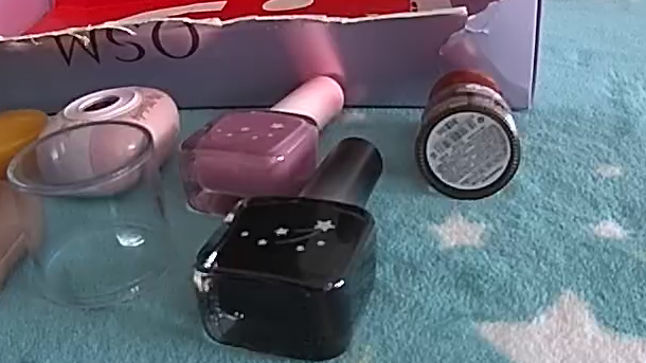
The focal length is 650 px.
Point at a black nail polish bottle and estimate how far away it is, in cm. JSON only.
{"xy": [282, 282], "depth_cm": 12.4}
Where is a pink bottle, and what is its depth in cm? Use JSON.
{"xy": [252, 152], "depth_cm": 17.3}
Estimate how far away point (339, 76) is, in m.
0.234
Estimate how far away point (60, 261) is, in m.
0.139
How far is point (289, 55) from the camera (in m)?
0.226
